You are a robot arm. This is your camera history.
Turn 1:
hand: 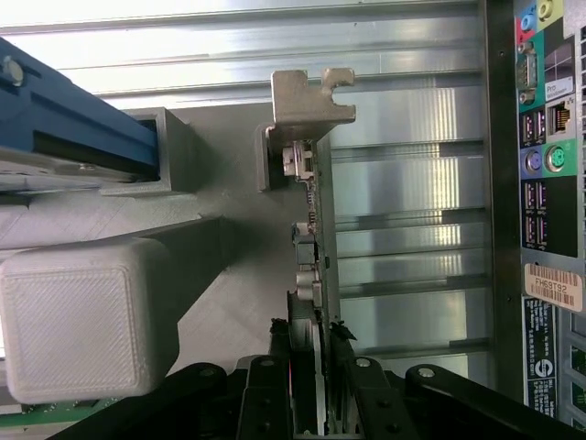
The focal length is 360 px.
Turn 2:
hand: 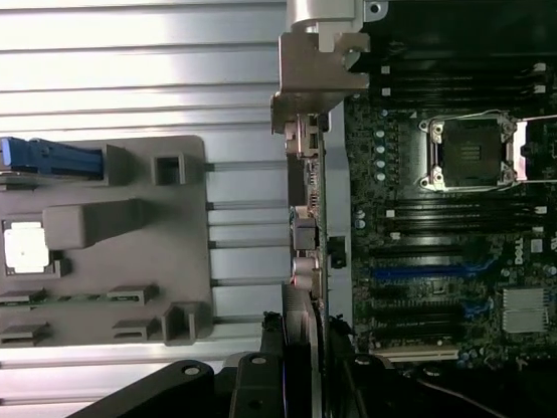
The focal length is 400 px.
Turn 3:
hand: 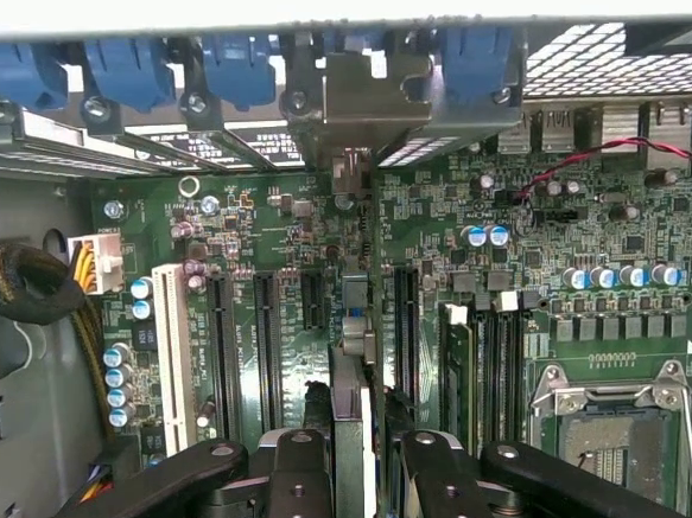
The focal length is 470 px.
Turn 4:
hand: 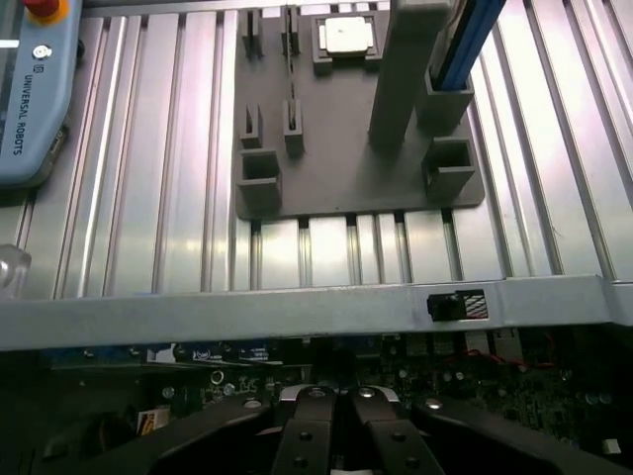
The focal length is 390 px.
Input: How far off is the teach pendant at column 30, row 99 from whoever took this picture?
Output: The camera is separated from the teach pendant at column 30, row 99 by 33.7cm.
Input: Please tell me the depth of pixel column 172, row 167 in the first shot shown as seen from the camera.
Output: The camera is separated from pixel column 172, row 167 in the first shot shown by 16.1cm.
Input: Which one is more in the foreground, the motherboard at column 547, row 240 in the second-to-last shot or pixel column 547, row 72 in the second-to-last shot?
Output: In the comparison between the motherboard at column 547, row 240 in the second-to-last shot and pixel column 547, row 72 in the second-to-last shot, the closer to the camera is pixel column 547, row 72 in the second-to-last shot.
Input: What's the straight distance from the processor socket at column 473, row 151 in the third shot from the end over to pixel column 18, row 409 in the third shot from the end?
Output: The straight-line distance between the processor socket at column 473, row 151 in the third shot from the end and pixel column 18, row 409 in the third shot from the end is 53.6cm.
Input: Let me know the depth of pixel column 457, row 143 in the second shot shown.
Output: In camera coordinates, pixel column 457, row 143 in the second shot shown has a depth of 38.0cm.
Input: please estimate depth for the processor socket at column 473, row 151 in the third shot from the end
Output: In camera coordinates, the processor socket at column 473, row 151 in the third shot from the end has a depth of 38.0cm.
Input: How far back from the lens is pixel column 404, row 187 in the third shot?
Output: Pixel column 404, row 187 in the third shot lies at roughly 20.4cm from the camera.
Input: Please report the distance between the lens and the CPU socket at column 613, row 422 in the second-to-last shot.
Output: Relative to the camera, the CPU socket at column 613, row 422 in the second-to-last shot sits at a depth of 21.8cm.
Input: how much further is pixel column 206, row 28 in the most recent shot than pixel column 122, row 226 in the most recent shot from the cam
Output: Taking pixel column 122, row 226 in the most recent shot as the reference, pixel column 206, row 28 in the most recent shot is farther away by 7.0cm.
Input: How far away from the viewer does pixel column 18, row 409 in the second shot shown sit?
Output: The z-distance from the camera to pixel column 18, row 409 in the second shot shown is 41.7cm.
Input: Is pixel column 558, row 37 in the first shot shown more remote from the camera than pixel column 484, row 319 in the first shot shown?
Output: no
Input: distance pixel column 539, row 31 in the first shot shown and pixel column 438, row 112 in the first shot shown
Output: From pixel column 539, row 31 in the first shot shown to pixel column 438, row 112 in the first shot shown it is 5.7cm.
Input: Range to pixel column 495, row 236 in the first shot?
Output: Pixel column 495, row 236 in the first shot lies at roughly 19.5cm from the camera.
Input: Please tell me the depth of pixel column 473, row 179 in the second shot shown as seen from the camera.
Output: Along the camera's viewing axis, pixel column 473, row 179 in the second shot shown is 38.2cm out.
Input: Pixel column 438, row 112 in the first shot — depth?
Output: The distance between the lens and pixel column 438, row 112 in the first shot is 20.6cm.
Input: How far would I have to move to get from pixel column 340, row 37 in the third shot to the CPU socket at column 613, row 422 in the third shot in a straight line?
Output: The segment joining pixel column 340, row 37 in the third shot and the CPU socket at column 613, row 422 in the third shot has a length of 21.7cm.
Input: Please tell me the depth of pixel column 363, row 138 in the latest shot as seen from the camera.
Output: The image puts pixel column 363, row 138 in the latest shot at a depth of 34.2cm.
